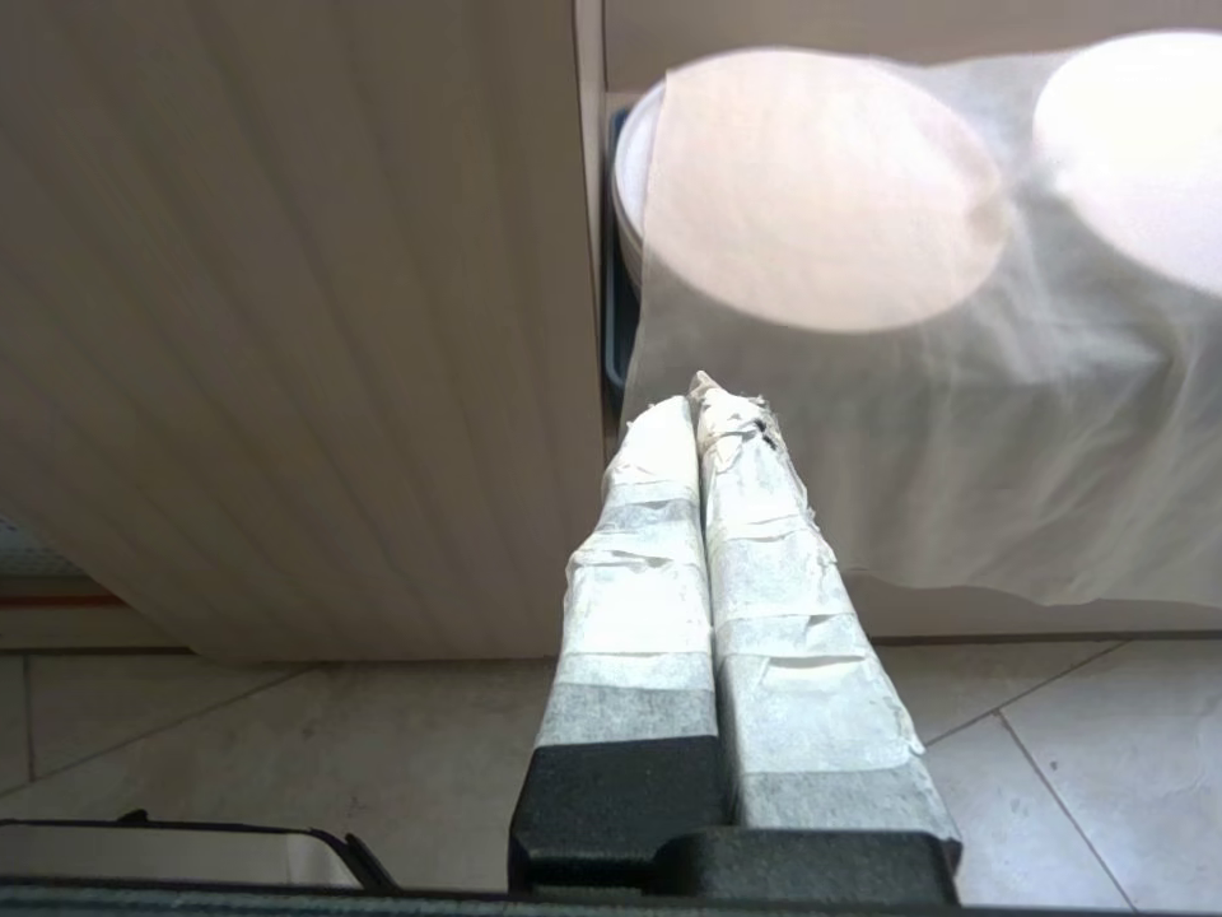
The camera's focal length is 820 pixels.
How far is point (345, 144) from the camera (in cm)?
29.2
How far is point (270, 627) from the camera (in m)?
0.728
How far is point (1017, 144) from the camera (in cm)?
51.9
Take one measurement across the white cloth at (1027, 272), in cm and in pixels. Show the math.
Real size ~ 40.5 cm
Opposite edges: (1027, 55), (1027, 599)
Apparent size = 599 - 55 = 544 px
